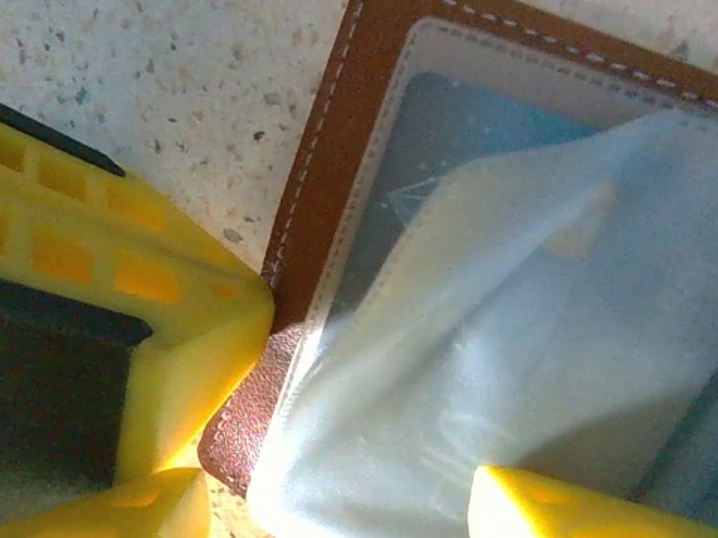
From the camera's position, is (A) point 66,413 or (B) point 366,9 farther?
(B) point 366,9

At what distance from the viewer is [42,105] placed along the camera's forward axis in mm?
129

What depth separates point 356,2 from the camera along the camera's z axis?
9.1 cm

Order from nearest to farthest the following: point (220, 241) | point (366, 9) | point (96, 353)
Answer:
point (96, 353) < point (366, 9) < point (220, 241)

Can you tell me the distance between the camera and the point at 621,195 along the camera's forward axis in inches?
3.04

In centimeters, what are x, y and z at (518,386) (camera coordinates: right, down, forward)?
(2.3, 1.7, 8.7)

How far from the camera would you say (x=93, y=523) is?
7.0 cm

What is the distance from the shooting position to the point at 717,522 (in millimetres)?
80

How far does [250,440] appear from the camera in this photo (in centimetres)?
11.5

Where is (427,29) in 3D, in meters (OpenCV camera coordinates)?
(0.010, -0.035, 0.087)

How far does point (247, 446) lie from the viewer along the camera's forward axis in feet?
0.380

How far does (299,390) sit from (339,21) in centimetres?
6.4

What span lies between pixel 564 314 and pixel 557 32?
3.9 centimetres

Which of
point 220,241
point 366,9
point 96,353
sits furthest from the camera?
point 220,241

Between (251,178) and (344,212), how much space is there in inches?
0.87

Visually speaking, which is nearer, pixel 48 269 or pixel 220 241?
pixel 48 269

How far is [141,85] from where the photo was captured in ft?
0.379

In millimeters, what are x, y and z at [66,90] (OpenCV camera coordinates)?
(-64, -39, 125)

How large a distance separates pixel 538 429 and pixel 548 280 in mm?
22

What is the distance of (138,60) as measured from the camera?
11.5 centimetres

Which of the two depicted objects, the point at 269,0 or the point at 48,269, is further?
the point at 269,0

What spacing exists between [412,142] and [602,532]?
5.8 centimetres

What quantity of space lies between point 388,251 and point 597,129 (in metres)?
0.035
